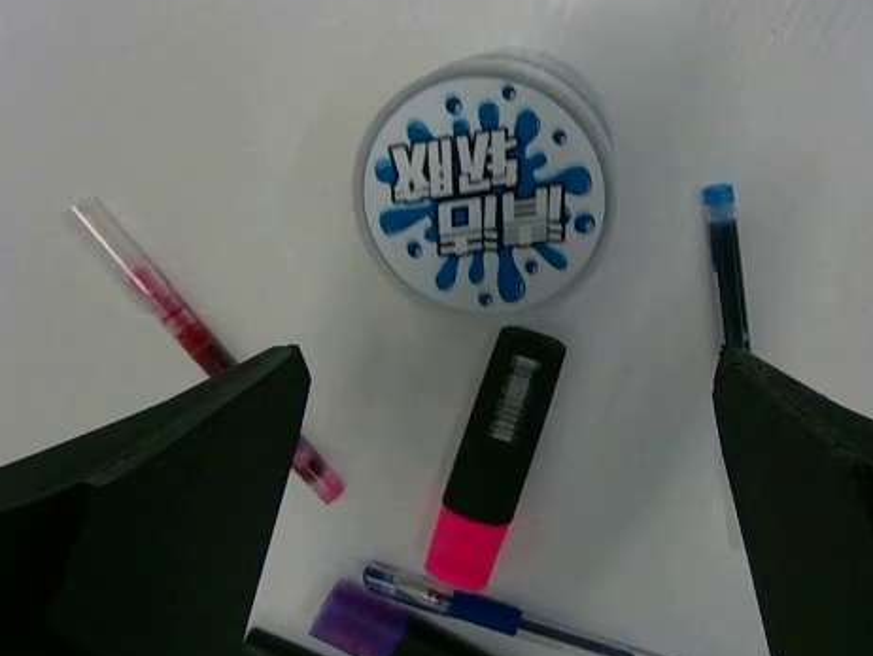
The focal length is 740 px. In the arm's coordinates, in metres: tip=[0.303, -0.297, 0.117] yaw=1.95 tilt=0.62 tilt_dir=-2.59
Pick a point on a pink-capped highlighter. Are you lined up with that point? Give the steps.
Pink-capped highlighter: pixel (499, 452)
Going straight down, the gripper lands at: (524, 312)
Offset right in the image ≈ -0.018 m
Offset up in the image ≈ -0.074 m
Image right, in the arm's axes = (cos(yaw), sin(yaw)) = (cos(1.95), sin(1.95)) = (-0.370, 0.929)
Image up, in the arm's axes = (-sin(yaw), cos(yaw)) = (-0.929, -0.370)
Move = offset right × image right + offset up × image up = -0.018 × (-0.370, 0.929) + (-0.074) × (-0.929, -0.370) = (0.075, 0.011) m
Target = tip + move = (0.303, -0.297) + (0.075, 0.011) = (0.378, -0.286) m
Length of the move = √(0.075² + 0.011²) = 0.076 m
Lined up (within 0.02 m)? 0.076 ≥ 0.02, so no
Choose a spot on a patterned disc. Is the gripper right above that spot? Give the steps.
Patterned disc: pixel (482, 205)
Going straight down, the gripper lands at: (524, 312)
Offset right in the image ≈ -0.010 m
Offset up in the image ≈ 0.027 m
Image right, in the arm's axes = (cos(yaw), sin(yaw)) = (cos(1.95), sin(1.95)) = (-0.370, 0.929)
Image up, in the arm's axes = (-sin(yaw), cos(yaw)) = (-0.929, -0.370)
Move = offset right × image right + offset up × image up = -0.010 × (-0.370, 0.929) + 0.027 × (-0.929, -0.370) = (-0.021, -0.019) m
Target = tip + move = (0.303, -0.297) + (-0.021, -0.019) = (0.282, -0.316) m
Length of the move = √((-0.021)² + (-0.019)²) = 0.028 m
Lined up (within 0.02 m)? 0.028 ≥ 0.02, so no
